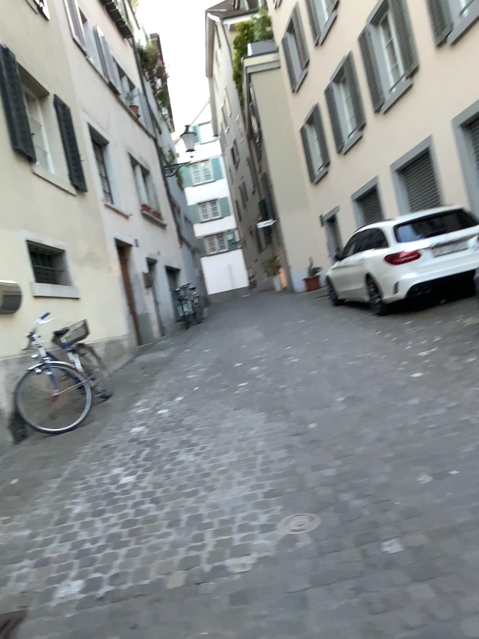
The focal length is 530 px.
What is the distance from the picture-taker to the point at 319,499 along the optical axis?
261 centimetres

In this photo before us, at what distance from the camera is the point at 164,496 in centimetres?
301

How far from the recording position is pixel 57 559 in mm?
2586

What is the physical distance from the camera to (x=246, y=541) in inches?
93.0

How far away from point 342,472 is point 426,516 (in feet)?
2.14

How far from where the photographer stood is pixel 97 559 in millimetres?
2502

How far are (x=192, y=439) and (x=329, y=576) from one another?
6.71 feet

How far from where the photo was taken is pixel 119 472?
140 inches

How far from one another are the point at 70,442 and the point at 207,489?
6.39ft

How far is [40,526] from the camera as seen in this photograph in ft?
9.80

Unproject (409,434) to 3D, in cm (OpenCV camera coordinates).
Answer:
(101, 72, 316)

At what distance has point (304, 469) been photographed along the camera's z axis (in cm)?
301

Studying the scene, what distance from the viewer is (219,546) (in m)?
2.37

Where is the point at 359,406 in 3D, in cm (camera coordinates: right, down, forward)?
(88, 68, 387)

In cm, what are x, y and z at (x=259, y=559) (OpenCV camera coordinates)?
(9, 102, 221)
